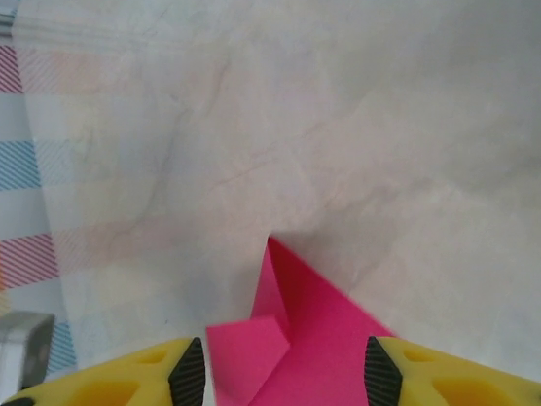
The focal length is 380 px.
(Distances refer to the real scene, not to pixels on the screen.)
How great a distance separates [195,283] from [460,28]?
0.790 feet

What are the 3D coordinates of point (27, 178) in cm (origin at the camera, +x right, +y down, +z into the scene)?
(-43.2, -4.3, 68.6)

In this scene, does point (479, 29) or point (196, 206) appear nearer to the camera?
point (479, 29)

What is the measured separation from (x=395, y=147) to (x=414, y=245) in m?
0.039

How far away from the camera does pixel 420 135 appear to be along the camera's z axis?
14.1 cm

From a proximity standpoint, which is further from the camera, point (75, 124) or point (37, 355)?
point (75, 124)

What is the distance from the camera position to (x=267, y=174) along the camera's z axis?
0.211 m

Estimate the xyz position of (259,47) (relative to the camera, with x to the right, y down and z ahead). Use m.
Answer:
(-0.006, -0.080, 0.199)

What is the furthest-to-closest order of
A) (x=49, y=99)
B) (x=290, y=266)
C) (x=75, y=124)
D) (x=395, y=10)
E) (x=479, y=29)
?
(x=49, y=99) > (x=75, y=124) > (x=290, y=266) > (x=395, y=10) > (x=479, y=29)

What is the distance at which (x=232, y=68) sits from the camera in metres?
0.219

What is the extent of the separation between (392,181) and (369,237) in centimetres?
2.7

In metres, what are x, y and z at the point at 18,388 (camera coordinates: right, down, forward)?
(-0.130, 0.096, 0.196)

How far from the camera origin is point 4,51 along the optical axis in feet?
2.227

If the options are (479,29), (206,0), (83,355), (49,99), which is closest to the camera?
(479,29)

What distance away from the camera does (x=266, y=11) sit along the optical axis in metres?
0.192

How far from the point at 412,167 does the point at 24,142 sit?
2.415 ft

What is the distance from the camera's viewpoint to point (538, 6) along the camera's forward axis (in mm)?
109

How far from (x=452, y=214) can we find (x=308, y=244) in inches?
3.01

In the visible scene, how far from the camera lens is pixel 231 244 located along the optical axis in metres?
0.248

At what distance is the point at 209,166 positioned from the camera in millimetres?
253

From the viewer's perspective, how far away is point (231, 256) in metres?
0.250

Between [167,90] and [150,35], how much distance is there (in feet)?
0.150

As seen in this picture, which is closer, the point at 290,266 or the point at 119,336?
the point at 290,266
